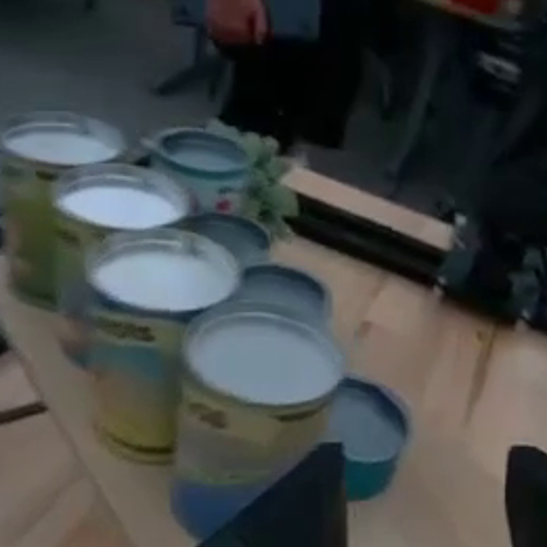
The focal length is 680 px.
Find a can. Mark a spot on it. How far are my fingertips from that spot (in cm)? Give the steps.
Where the fingertips would meet: at (438, 483), depth ≈ 11.0 cm
Can: at (164, 273), depth ≈ 31.2 cm
Ahead = object depth − fingertip depth = 31.2 − 11.0 = 20.2 cm
Right of the fingertips ≈ -10.7 cm
Down from the fingertips ≈ -6.1 cm
Straight-line distance = √(ahead² + right² + down²) = √(20.2² + (-10.7)² + (-6.1)²) = 23.7 cm
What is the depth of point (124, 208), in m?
0.350
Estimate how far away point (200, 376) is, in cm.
26.4
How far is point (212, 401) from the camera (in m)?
0.261
